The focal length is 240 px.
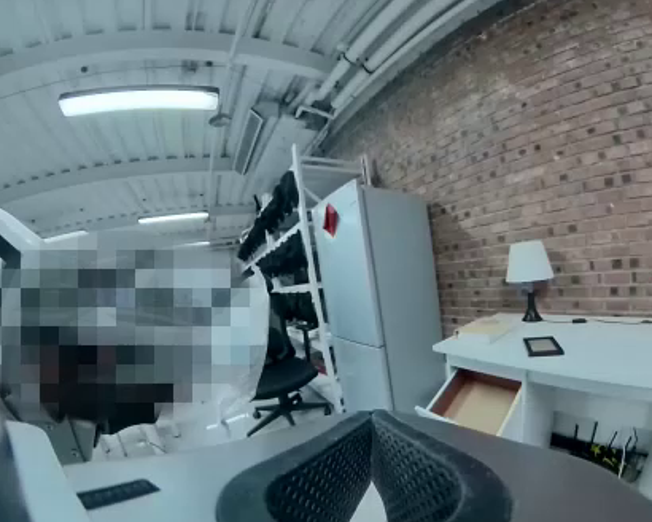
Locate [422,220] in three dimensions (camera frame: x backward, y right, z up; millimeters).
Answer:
(-1383, 576, 259)

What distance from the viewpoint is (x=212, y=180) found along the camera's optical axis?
368.5 cm

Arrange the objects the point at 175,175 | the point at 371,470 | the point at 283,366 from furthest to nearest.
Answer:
the point at 175,175 → the point at 283,366 → the point at 371,470

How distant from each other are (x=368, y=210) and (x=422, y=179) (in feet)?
2.011

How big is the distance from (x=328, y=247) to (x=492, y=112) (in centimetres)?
121.1

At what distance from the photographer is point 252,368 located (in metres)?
0.154

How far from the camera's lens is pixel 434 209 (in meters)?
1.437

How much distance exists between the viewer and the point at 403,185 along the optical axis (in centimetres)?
166.7

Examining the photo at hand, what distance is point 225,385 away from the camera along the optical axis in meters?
0.148

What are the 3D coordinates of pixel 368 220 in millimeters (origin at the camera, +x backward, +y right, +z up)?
(-1183, 205, 205)

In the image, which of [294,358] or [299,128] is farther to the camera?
[299,128]

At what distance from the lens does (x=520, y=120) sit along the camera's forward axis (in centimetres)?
88.2

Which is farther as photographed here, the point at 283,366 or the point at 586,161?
the point at 283,366

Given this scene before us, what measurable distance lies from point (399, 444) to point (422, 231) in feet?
4.700

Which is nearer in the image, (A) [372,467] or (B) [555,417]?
(A) [372,467]

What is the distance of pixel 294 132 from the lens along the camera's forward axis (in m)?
2.412

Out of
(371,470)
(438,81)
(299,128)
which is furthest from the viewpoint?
(299,128)

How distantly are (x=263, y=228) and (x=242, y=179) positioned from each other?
1827 mm

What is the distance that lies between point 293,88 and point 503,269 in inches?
94.63

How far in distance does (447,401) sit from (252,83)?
2780 millimetres

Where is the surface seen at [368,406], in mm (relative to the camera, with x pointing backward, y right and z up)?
(-1287, 229, -887)

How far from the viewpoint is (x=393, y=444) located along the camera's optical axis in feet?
0.259

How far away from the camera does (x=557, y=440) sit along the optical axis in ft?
2.165
